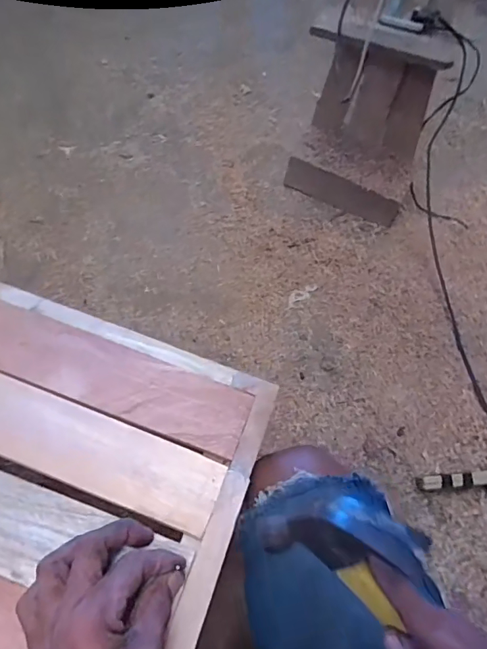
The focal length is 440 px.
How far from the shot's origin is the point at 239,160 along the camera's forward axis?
115.3 centimetres

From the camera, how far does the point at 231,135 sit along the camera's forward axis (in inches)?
48.93

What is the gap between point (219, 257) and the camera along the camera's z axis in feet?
3.193

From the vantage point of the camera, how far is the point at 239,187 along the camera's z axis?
43.40 inches

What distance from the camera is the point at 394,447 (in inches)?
32.05

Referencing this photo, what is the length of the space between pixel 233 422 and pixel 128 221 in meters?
0.716

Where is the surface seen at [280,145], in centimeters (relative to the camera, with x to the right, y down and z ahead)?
(9.7, -47.4, 116.3)

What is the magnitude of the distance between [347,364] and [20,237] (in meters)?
0.769

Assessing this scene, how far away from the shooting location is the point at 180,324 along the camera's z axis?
90.6cm

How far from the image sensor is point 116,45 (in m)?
1.405

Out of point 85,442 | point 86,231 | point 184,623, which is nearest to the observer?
point 184,623

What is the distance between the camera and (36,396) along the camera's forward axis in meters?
0.445

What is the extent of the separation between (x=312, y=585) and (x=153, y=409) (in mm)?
228

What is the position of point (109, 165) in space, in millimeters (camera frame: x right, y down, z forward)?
(-333, -395, 1090)

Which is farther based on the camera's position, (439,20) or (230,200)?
(230,200)

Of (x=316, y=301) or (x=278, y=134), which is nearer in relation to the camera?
(x=316, y=301)

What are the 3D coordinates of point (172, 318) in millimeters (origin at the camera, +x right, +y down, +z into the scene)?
(-147, -13, 915)

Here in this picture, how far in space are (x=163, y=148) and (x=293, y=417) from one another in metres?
0.791

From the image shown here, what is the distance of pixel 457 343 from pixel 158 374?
70.3 cm

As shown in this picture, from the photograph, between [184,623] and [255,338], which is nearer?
[184,623]

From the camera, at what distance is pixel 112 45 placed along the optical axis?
4.590 ft

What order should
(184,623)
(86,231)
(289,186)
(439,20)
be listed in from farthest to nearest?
(289,186) → (86,231) → (439,20) → (184,623)

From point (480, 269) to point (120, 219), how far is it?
2.753 feet
